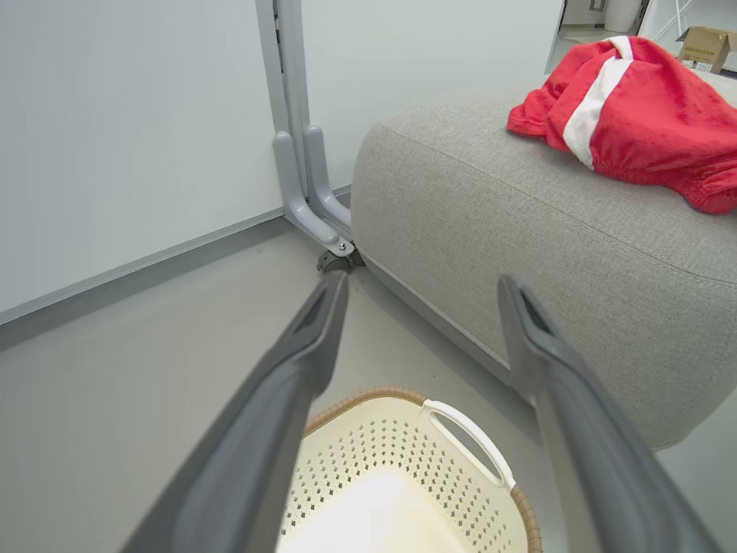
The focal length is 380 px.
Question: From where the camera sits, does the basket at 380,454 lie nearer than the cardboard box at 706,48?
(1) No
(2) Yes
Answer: 2

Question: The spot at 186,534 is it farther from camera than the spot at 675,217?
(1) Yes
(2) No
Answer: 2

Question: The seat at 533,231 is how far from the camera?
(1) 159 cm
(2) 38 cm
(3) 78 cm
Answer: 2

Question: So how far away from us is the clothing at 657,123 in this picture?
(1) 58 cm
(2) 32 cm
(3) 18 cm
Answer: 2

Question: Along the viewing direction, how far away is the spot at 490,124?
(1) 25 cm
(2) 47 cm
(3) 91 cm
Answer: 2

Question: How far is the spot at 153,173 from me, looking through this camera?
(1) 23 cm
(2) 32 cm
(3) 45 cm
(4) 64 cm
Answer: 4

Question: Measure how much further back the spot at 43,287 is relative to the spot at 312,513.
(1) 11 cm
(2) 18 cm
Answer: 2

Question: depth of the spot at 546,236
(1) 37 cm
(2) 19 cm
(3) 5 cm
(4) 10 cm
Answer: 1

